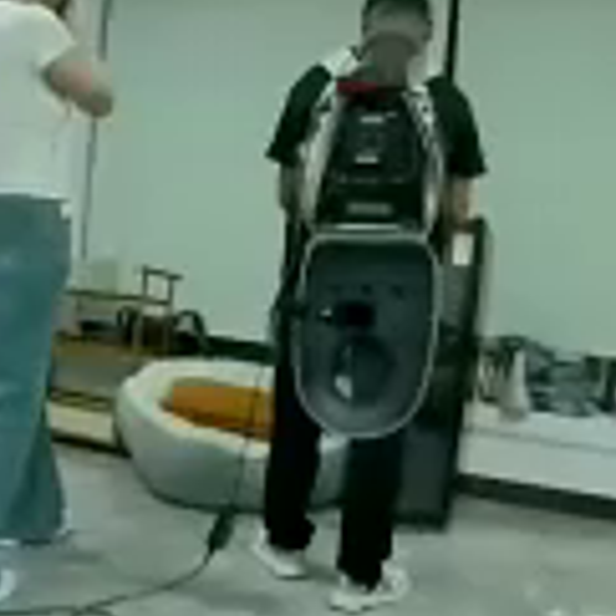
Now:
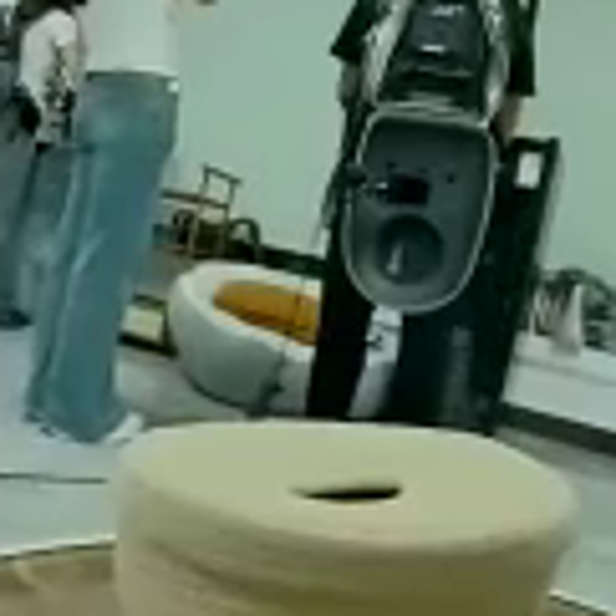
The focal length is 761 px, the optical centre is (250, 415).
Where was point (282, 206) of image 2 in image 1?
[225, 297]
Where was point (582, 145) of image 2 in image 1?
[509, 213]
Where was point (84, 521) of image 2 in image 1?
out of view
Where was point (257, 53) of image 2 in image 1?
[189, 152]
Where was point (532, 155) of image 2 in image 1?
[463, 235]
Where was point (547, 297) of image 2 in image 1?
[490, 365]
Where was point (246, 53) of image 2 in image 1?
[180, 152]
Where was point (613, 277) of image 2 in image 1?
[553, 340]
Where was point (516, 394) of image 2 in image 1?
[470, 463]
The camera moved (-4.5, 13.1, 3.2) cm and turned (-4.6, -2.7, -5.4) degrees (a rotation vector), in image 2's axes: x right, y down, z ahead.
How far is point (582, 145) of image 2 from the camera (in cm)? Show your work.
In image 1: (509, 213)
Lens distortion: too large to triangulate
Estimated depth ≈ 298.9 cm
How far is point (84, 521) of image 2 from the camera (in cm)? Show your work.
In image 1: out of view, so can't triangulate
Estimated depth ≈ 156.9 cm
